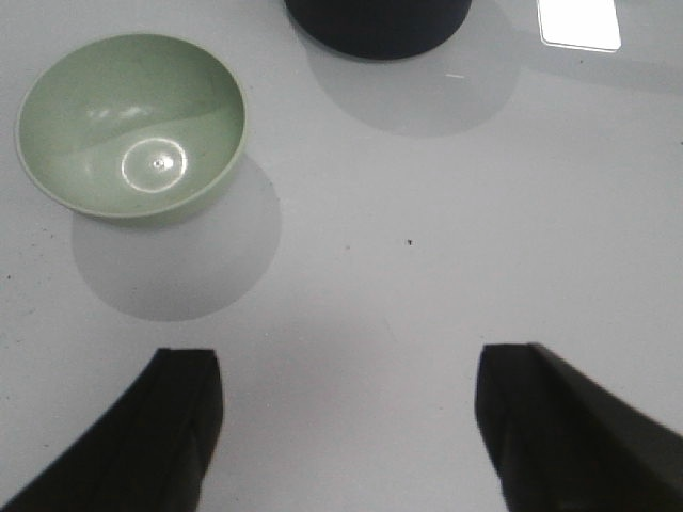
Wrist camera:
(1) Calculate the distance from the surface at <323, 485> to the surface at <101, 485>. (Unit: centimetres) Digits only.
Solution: 24.7
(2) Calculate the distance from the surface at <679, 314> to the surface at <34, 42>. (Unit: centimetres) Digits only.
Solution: 50.9
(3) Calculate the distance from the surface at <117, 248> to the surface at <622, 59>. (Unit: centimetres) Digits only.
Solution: 42.5
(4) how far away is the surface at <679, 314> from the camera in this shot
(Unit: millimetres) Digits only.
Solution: 354
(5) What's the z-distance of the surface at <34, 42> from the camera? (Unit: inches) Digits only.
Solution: 16.2
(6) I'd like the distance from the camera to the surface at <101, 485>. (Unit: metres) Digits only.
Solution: 0.074
